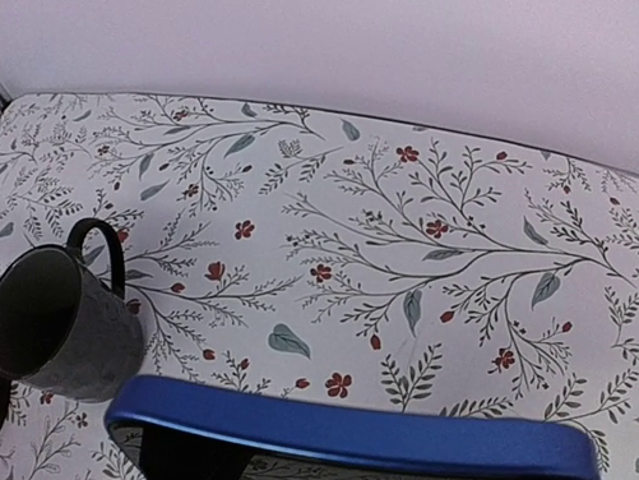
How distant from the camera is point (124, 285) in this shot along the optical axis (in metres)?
0.30

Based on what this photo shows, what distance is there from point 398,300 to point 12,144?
1.744ft

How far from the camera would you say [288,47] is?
0.36 metres

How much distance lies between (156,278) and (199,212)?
6.6 cm

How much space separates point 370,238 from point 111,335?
0.627 feet

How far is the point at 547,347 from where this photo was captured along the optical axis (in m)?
0.25

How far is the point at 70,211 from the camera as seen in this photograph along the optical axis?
1.263 ft

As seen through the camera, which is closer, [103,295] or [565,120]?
[103,295]

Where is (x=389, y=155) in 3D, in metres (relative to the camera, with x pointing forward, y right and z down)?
(0.353, 0.058, -0.070)

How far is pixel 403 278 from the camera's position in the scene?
0.963ft

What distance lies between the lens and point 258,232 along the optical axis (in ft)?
1.09

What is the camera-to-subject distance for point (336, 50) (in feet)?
1.14

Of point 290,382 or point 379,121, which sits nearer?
point 290,382

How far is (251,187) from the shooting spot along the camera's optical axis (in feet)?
1.18

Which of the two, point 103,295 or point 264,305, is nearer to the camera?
point 103,295

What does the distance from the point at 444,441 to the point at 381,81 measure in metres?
0.35

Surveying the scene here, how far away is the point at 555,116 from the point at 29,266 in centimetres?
41.6

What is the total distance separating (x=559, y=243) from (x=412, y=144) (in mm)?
145

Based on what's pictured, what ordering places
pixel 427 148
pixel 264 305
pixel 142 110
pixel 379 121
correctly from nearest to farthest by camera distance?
pixel 264 305, pixel 427 148, pixel 379 121, pixel 142 110

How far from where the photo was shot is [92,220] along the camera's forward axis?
0.27 m

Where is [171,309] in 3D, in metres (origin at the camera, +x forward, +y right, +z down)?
(0.310, -0.111, 0.051)

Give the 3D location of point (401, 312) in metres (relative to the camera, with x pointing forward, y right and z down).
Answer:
(0.281, 0.054, 0.048)

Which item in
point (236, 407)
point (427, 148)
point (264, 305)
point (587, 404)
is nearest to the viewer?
point (236, 407)
